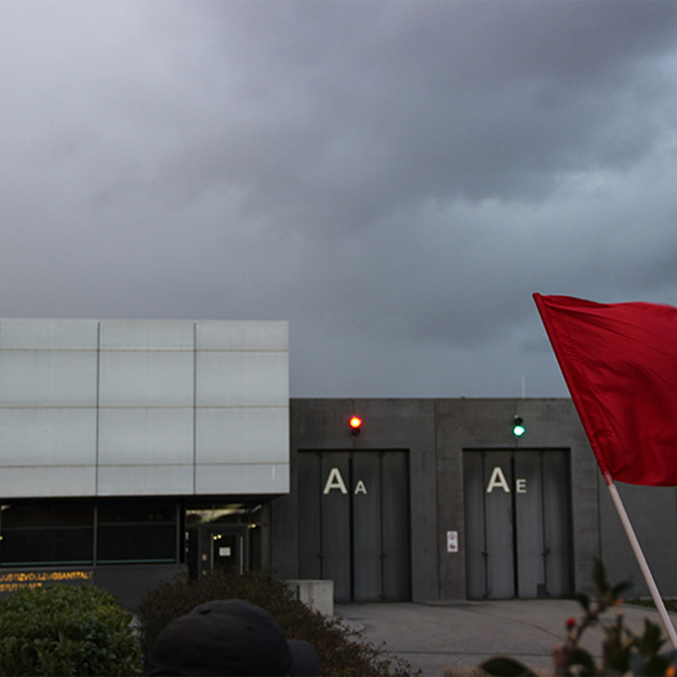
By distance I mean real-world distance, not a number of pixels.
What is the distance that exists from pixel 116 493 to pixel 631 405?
16586 mm

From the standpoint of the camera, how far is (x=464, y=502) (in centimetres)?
2712

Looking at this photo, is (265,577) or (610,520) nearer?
(265,577)

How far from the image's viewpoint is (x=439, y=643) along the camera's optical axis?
17.1 metres

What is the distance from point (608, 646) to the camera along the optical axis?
1443mm

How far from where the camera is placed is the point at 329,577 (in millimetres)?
26562

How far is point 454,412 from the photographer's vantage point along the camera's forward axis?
27.3 m

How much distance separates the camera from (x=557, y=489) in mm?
27875

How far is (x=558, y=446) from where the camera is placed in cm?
2762

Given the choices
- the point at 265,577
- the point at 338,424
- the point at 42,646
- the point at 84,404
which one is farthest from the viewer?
the point at 338,424

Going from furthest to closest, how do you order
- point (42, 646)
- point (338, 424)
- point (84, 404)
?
1. point (338, 424)
2. point (84, 404)
3. point (42, 646)

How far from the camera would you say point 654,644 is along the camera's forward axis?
4.88 ft

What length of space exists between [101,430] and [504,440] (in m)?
12.3

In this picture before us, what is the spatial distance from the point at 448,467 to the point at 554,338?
18.9 metres

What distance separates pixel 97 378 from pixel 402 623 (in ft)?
31.8

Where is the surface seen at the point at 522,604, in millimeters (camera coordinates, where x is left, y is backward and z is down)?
(-5279, -25344, 7651)

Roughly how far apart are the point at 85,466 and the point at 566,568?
14.9m

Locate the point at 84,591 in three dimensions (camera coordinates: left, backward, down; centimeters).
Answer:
(314, -1094, 313)

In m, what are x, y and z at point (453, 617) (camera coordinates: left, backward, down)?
(-2.82, -21.72, 6.87)

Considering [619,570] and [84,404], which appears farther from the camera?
[619,570]

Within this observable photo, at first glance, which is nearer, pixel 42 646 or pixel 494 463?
pixel 42 646

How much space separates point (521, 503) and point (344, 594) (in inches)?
245

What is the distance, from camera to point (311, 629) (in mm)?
8594
